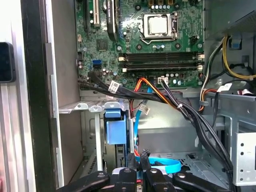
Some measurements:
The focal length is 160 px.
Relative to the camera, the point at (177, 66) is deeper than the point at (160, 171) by 192 mm.
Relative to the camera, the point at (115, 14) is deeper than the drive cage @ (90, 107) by 63 mm.
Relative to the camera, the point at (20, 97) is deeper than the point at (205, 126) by 88 mm.
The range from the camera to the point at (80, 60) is 304 mm.
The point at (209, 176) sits 260 mm from the camera.
